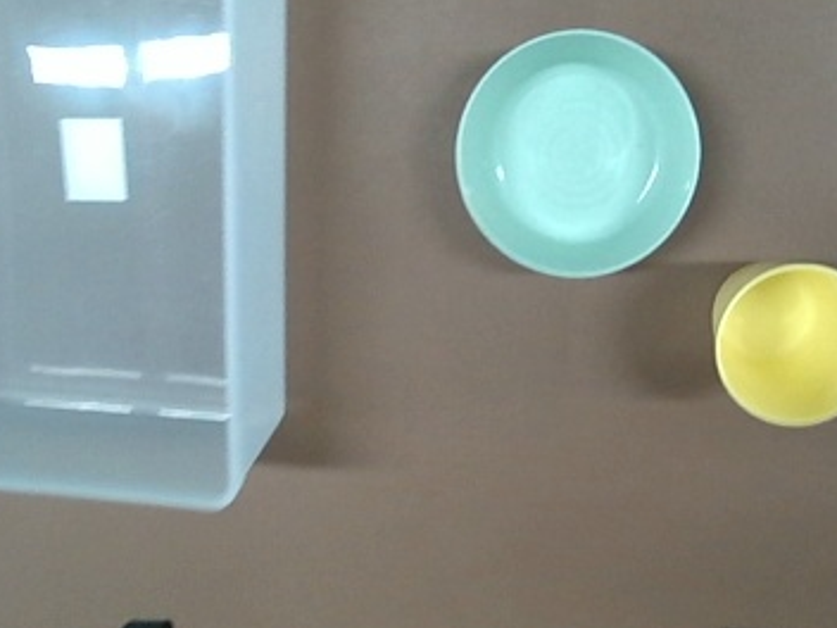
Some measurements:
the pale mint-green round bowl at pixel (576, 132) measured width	12.1 centimetres.
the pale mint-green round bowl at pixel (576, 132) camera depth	49.4 centimetres.
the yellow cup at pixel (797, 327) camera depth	49.9 centimetres.
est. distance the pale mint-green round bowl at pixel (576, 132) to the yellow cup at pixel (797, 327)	15.9 centimetres.
